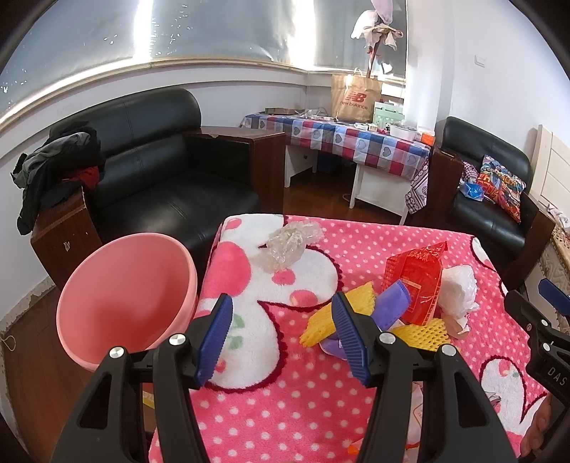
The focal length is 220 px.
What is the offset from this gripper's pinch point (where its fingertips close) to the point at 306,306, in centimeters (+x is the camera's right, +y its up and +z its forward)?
(2.8, -4.2, 12.1)

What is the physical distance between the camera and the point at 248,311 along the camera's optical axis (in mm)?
242

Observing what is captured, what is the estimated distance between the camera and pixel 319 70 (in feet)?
5.246

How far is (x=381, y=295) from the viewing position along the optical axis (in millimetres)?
185

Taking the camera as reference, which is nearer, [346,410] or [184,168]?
[346,410]

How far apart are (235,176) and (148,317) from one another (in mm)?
611

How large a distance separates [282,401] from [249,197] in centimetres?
69.7

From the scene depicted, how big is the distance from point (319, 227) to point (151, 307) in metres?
0.348

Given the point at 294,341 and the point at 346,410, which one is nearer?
the point at 346,410

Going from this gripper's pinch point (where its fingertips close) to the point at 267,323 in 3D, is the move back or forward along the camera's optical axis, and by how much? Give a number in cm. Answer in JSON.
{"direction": "forward", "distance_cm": 9.9}

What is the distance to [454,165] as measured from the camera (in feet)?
2.603

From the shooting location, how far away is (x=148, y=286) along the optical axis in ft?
1.108

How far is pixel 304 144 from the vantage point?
1.327m

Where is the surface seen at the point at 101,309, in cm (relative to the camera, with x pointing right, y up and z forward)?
(-30.2, -11.3, 25.9)

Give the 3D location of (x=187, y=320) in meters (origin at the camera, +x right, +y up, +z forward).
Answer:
(-0.100, -0.082, 0.203)

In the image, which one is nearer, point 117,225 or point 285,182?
point 117,225

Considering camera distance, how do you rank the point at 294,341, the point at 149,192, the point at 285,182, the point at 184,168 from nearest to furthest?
1. the point at 294,341
2. the point at 149,192
3. the point at 184,168
4. the point at 285,182

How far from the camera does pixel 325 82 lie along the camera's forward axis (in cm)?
167.0

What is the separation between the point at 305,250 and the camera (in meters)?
0.324

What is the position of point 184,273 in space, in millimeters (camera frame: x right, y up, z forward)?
(-136, -44, 279)

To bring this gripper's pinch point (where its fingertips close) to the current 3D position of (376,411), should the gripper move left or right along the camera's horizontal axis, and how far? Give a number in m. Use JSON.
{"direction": "right", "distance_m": 0.026}

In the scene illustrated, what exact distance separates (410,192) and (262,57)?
1456mm

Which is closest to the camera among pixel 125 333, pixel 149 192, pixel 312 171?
pixel 125 333

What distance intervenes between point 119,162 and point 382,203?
4.777 ft

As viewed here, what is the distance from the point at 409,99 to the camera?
1199 mm

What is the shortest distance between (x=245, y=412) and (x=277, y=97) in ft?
6.786

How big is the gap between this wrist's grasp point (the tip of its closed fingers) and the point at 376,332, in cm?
6.4
